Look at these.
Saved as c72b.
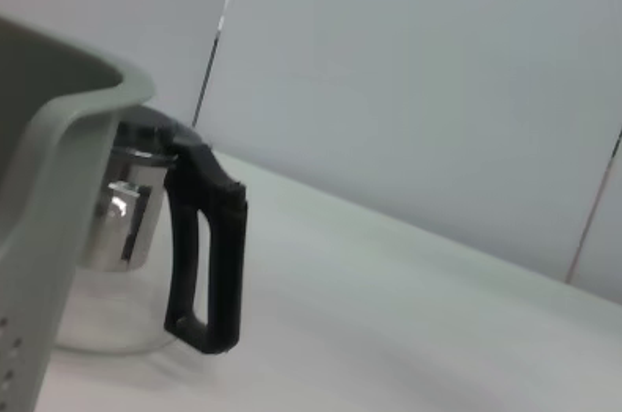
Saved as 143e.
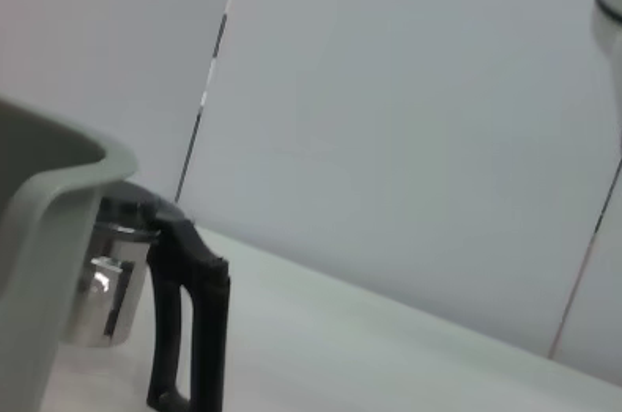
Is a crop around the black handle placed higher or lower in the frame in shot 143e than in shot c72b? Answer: lower
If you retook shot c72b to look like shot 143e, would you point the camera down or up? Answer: up
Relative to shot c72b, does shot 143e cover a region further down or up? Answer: up
